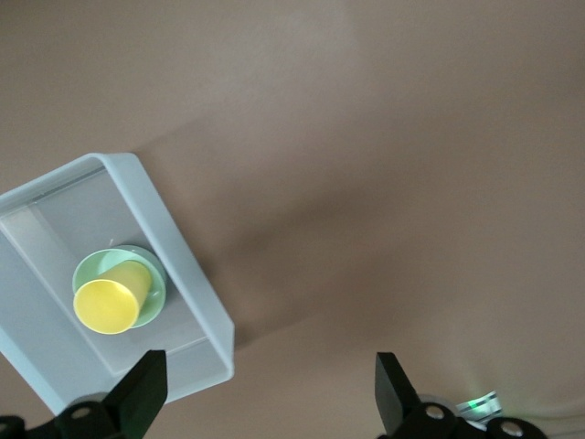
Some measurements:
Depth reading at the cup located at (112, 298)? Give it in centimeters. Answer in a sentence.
Relative to the camera, the cup located at (112, 298) sits at a depth of 43.7 cm.
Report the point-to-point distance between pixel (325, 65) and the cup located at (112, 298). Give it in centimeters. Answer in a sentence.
The 3D distance between pixel (325, 65) and the cup located at (112, 298) comes to 39.7 cm.
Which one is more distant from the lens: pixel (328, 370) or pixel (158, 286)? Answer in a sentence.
Comparing how far pixel (328, 370) and pixel (158, 286) are from the camera, the farther is pixel (328, 370).
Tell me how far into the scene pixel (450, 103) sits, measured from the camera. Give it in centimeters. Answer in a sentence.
The camera sees pixel (450, 103) at a depth of 47.3 cm.
